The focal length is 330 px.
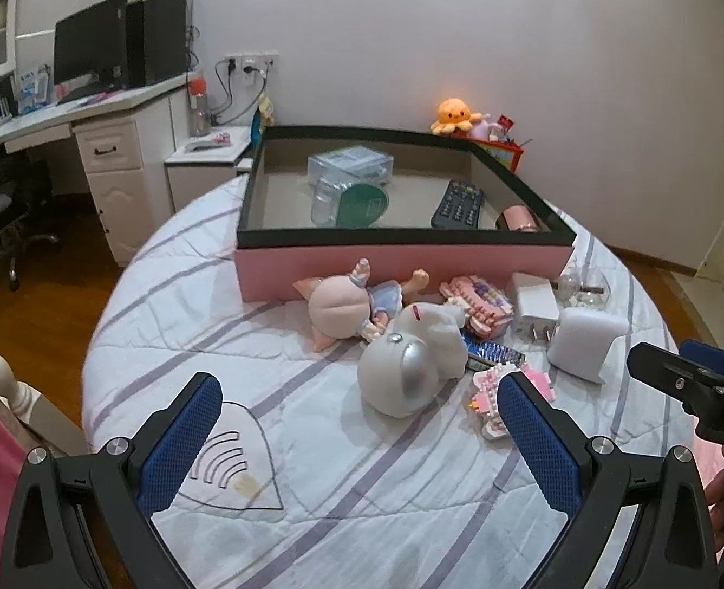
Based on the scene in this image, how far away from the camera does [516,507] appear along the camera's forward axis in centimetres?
14.0

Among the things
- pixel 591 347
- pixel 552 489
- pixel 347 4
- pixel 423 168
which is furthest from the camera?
pixel 347 4

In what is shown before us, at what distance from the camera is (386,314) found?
8.41 inches

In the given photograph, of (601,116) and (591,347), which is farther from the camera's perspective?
(601,116)

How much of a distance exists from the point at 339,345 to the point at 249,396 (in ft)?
0.217

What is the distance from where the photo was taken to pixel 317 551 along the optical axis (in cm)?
12.0

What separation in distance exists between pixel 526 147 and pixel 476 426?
5.235 feet

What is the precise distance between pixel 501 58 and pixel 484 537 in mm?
1580

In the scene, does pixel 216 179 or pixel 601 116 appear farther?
pixel 601 116

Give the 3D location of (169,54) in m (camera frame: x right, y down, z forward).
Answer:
(-0.748, -0.919, 0.880)

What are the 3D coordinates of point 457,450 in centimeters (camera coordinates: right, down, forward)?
(5.3, 8.7, 16.6)

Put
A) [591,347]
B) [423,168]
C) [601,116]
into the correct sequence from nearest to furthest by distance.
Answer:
1. [591,347]
2. [423,168]
3. [601,116]

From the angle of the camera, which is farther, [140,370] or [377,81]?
[377,81]

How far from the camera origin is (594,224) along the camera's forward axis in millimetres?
1634

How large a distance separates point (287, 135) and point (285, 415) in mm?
324

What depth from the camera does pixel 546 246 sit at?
0.249 meters

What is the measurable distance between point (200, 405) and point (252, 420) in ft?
0.251

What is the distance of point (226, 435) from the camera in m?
0.155

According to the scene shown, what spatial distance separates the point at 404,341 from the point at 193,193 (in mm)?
1254

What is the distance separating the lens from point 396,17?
99.1 centimetres

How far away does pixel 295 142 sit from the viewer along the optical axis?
0.369m

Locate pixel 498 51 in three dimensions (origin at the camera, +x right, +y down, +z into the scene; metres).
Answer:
(0.594, -1.030, 1.061)

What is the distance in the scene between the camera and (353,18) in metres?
0.998
